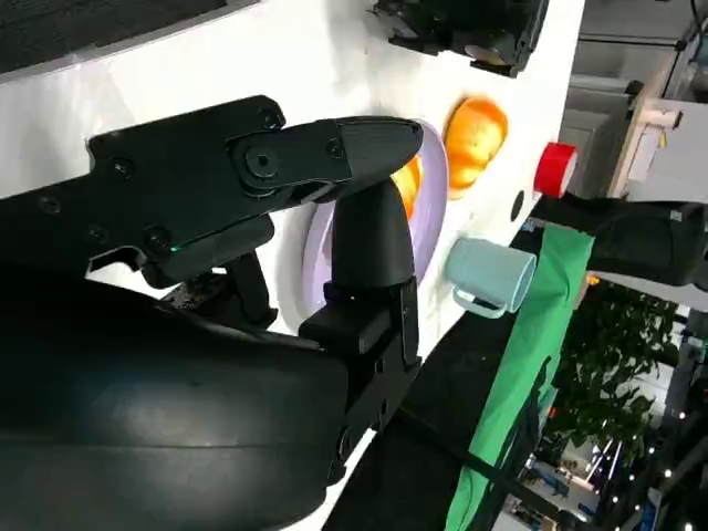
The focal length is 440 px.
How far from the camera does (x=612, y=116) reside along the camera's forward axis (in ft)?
6.366

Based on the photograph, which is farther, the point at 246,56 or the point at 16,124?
the point at 246,56

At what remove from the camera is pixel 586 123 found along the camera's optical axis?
1.947 m

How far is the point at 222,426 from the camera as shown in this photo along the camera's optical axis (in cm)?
6.1

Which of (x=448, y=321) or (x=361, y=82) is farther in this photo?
(x=448, y=321)

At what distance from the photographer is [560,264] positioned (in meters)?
1.087

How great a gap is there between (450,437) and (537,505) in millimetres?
188

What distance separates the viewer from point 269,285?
11.42 inches

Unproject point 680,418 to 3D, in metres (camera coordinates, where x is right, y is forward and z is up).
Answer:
(3.618, 4.758, -1.659)

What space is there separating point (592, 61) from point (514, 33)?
2523 mm

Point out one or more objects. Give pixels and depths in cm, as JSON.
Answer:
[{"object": "mug", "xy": [492, 278], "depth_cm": 52.6}, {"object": "plate", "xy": [315, 242], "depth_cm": 28.5}, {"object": "table bread", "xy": [476, 132], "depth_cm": 41.5}]

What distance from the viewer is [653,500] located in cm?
479.3

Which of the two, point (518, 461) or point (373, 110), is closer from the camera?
point (373, 110)

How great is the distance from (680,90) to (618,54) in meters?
0.347

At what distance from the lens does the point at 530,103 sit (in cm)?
61.3

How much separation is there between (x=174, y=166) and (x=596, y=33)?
279.2cm

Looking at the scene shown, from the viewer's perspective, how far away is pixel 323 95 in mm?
275

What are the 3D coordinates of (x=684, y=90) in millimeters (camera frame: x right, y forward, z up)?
(1579, 2057, 862)
